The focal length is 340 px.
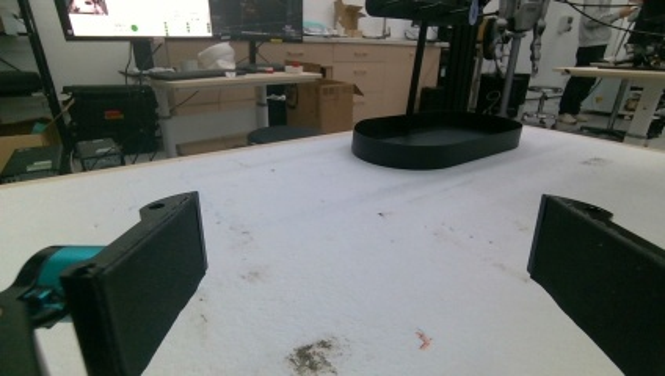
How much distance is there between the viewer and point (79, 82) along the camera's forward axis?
2461mm

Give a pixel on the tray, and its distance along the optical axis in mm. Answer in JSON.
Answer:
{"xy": [436, 148], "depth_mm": 397}

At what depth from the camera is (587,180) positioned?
385 millimetres

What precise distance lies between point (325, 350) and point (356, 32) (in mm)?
3184

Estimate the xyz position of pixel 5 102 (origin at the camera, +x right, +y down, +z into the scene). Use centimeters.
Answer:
(-220.9, -57.8, 228.6)

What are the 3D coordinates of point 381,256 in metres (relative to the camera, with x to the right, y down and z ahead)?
(0.034, 0.047, 0.238)

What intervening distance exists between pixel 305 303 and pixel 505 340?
0.106 meters

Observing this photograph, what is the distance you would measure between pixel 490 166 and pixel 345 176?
0.607 feet

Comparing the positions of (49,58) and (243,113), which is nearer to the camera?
(243,113)

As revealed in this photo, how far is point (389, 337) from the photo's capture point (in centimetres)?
17.2

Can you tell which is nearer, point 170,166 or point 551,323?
point 551,323

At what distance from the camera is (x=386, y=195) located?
33.7cm

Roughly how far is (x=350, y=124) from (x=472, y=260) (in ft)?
7.526

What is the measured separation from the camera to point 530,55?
349.2 cm

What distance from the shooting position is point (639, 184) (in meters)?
0.379

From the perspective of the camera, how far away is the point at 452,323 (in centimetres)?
18.1

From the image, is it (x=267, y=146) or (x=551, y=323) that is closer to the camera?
(x=551, y=323)

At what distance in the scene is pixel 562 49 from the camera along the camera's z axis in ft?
12.470
